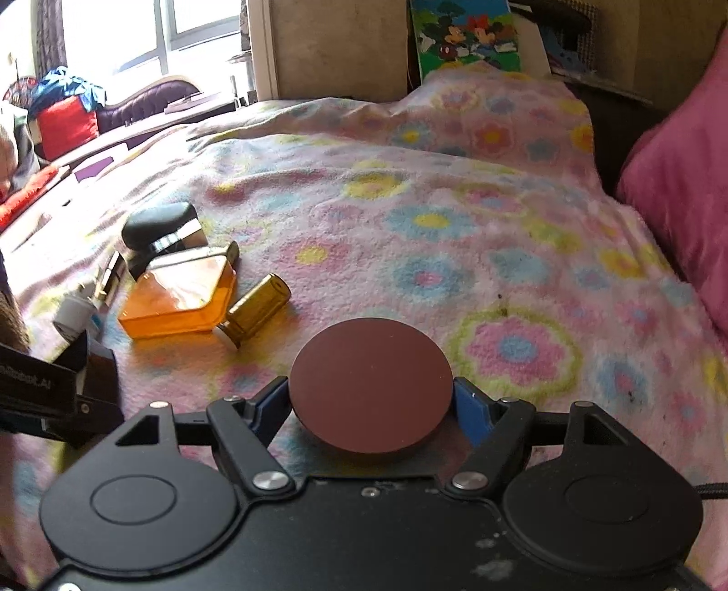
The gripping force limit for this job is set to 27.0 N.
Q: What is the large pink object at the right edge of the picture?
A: A pink pillow or cushion
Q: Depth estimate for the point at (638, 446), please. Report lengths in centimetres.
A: Around 5.6 cm.
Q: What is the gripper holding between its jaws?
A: A round, flat maroon object
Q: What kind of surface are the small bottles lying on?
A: They are lying on a soft, pastel fabric with a colourful flower pattern.
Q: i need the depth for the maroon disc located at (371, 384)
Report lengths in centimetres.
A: Around 12.6 cm.
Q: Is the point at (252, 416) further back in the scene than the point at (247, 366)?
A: No.
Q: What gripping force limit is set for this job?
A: 27.0 N
